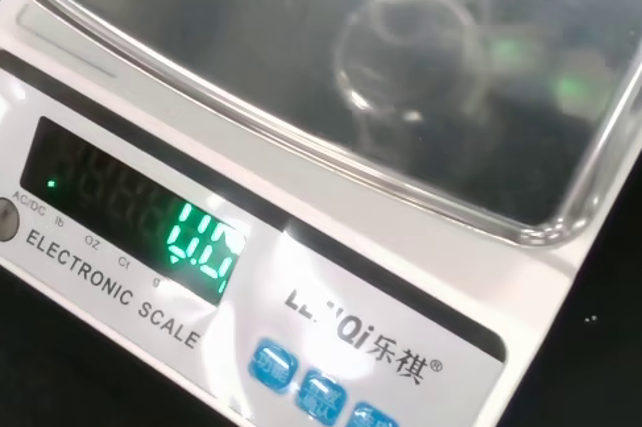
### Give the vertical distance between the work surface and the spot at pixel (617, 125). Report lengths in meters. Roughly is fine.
Approximately 0.07m

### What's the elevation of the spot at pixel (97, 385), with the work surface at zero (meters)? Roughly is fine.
Approximately 0.00m

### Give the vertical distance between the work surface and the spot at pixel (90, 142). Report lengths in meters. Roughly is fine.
Approximately 0.04m

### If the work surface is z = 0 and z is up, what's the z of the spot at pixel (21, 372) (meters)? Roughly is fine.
Approximately 0.00m

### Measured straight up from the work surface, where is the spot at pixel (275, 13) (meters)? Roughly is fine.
Approximately 0.07m

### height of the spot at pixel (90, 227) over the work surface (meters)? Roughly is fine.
Approximately 0.03m

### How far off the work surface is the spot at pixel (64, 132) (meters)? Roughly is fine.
Approximately 0.04m

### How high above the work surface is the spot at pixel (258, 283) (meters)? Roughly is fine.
Approximately 0.04m

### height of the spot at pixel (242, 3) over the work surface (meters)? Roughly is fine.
Approximately 0.07m

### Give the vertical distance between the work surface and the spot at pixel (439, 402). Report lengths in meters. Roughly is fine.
Approximately 0.04m

